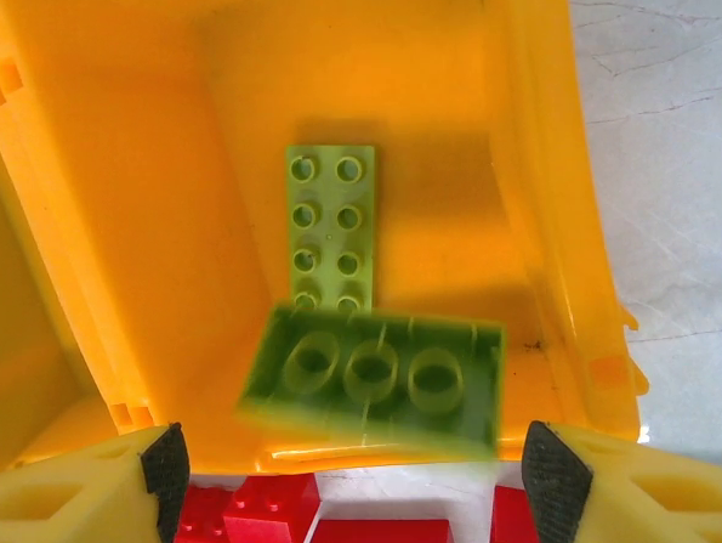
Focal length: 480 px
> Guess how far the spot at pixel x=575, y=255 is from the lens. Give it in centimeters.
Roughly 8.9 cm from the viewpoint.
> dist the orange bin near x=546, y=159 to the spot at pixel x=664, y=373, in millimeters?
~123 mm
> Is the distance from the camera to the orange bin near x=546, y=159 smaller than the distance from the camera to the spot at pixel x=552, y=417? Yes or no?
Yes
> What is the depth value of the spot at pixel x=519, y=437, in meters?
The camera is 0.139 m from the spot at pixel x=519, y=437.
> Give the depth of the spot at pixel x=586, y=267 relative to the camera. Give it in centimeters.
It's roughly 9.0 cm from the lens.
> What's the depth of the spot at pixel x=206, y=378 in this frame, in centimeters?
It's 14.4 cm away.
